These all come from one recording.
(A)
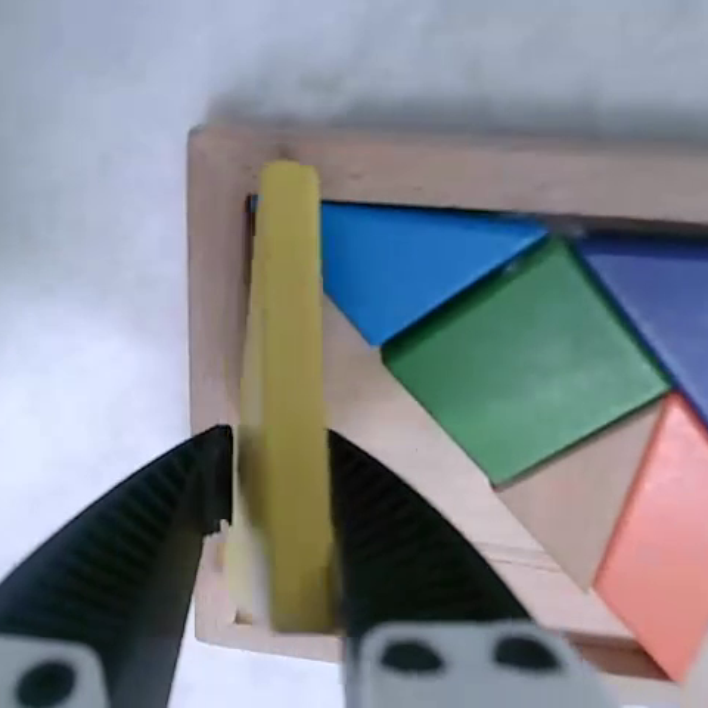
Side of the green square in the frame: right.
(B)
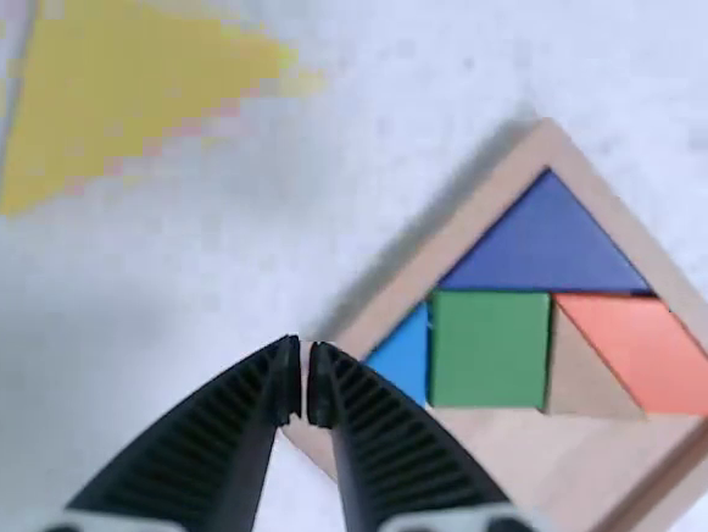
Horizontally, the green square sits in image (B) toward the right.
